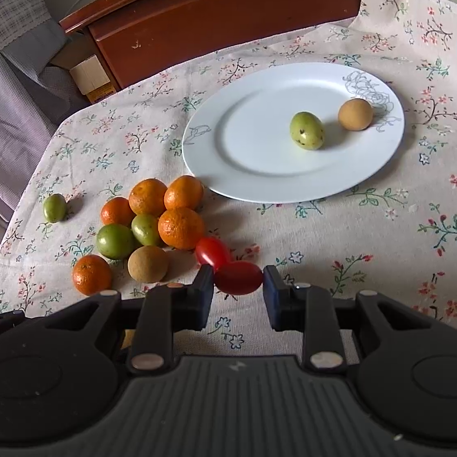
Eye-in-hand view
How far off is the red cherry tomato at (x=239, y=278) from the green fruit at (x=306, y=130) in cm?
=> 14 cm
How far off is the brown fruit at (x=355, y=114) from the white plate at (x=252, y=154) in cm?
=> 9 cm
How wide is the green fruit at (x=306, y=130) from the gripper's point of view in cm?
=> 3 cm
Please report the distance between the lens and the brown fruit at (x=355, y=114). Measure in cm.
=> 23 cm
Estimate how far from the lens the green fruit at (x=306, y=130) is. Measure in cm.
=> 23 cm
